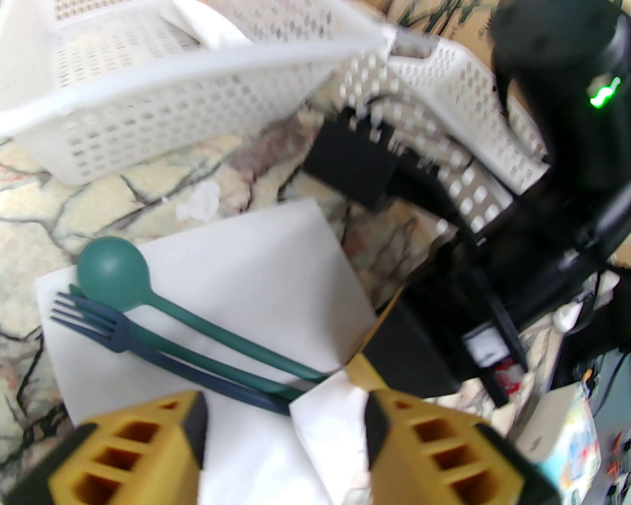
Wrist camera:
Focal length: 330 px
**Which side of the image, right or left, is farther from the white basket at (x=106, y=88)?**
right

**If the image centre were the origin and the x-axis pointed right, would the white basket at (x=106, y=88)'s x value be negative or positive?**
negative

